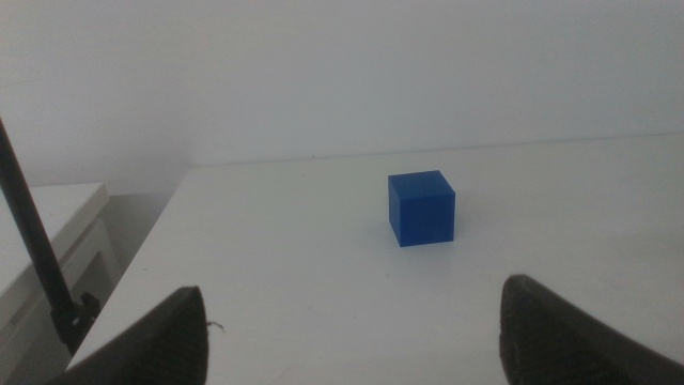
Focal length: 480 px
From the fingertips, the distance to the blue cube comes to 32 centimeters.
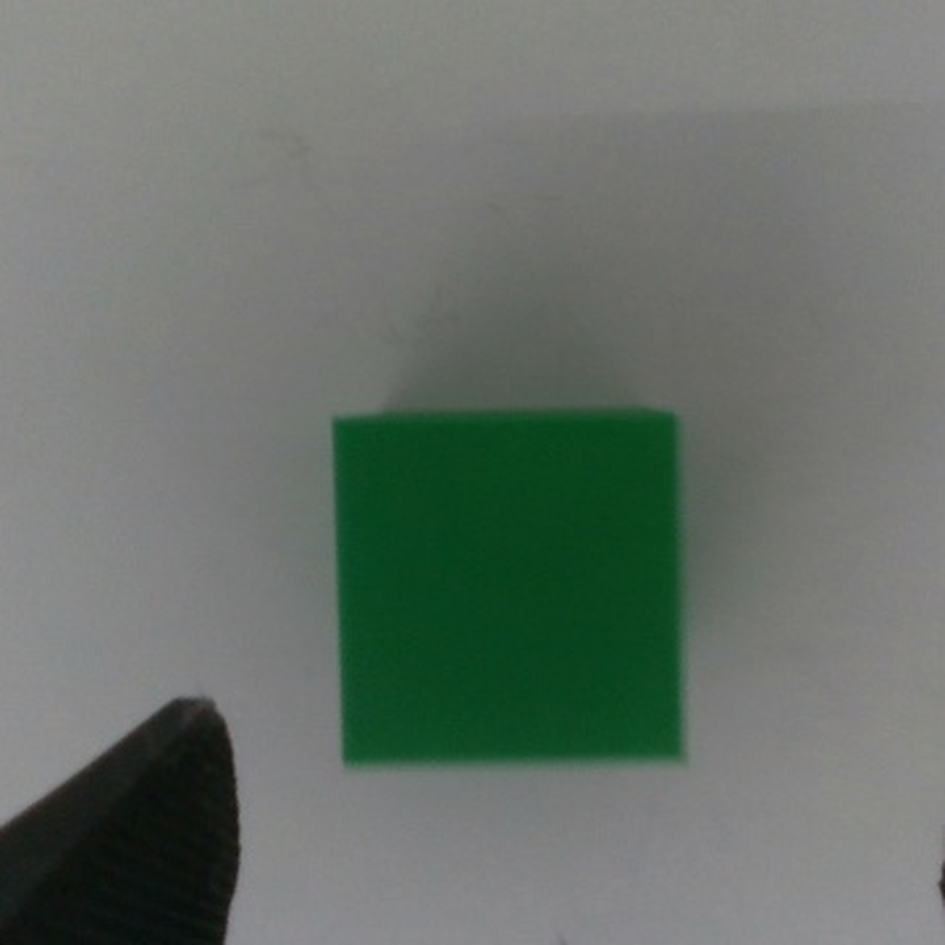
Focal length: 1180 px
From the fingertips, the distance to the green cube comes to 6 centimeters.
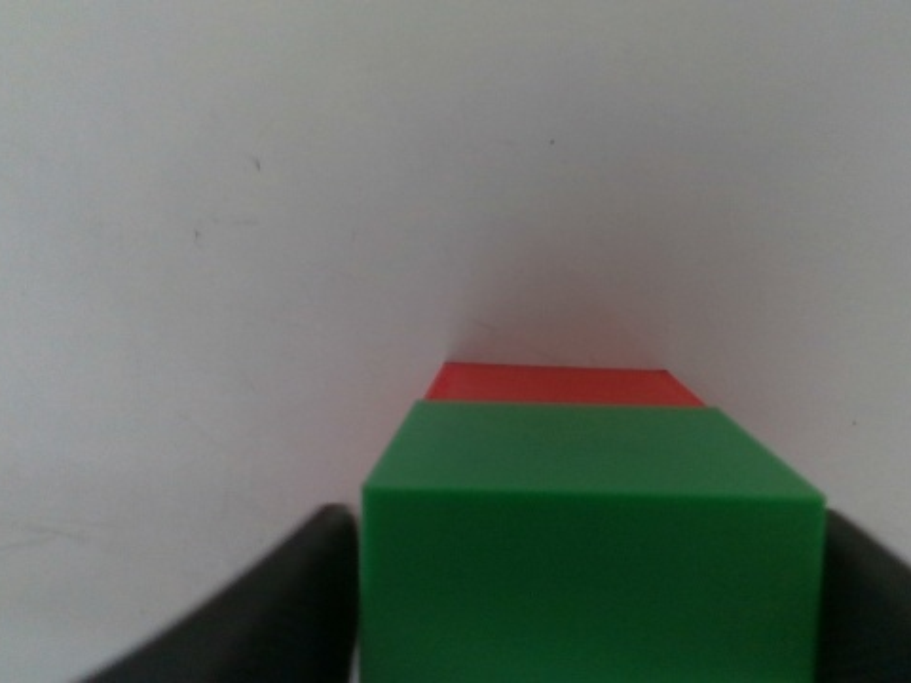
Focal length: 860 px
From the fingertips, the distance to the green cube comes to 4 centimeters.
